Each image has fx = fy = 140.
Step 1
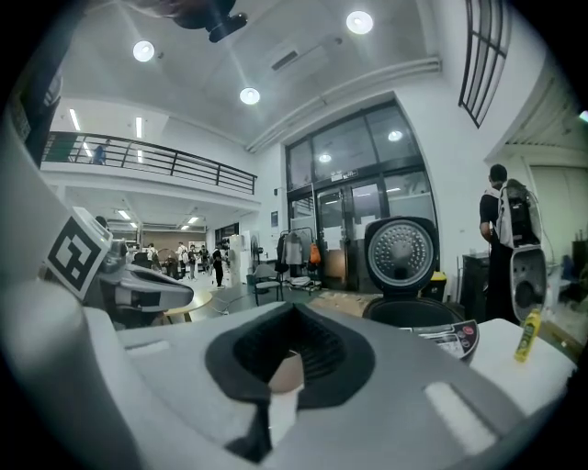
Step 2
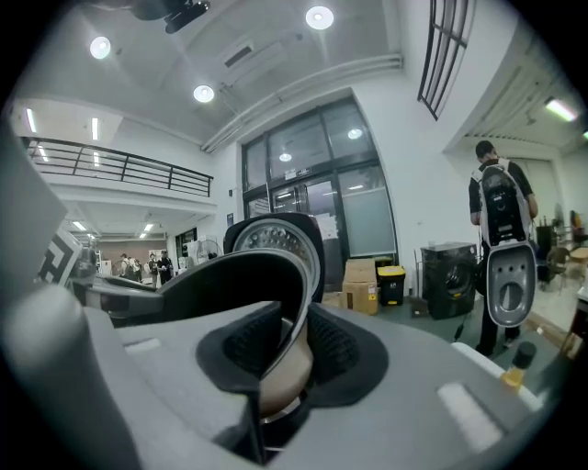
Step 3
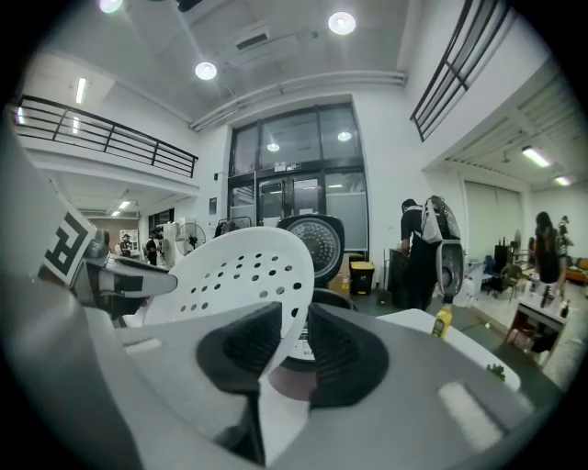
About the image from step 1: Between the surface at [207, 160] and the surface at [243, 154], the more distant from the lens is the surface at [243, 154].
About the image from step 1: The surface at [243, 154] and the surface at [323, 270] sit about 4.58 m from each other.
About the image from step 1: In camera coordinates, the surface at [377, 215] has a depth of 2.55 m.
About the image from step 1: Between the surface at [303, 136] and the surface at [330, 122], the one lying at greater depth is the surface at [303, 136].
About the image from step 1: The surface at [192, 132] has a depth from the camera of 2.90 m.
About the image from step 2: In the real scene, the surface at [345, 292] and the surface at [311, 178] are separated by 2.34 m, point to point.
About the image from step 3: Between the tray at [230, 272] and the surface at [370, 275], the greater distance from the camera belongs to the surface at [370, 275].
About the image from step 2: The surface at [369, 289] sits 1.62 m from the camera.
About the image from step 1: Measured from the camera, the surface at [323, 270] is 3.31 m away.
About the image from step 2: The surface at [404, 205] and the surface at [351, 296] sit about 1.68 m from each other.
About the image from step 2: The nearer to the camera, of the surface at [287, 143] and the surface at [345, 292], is the surface at [345, 292].
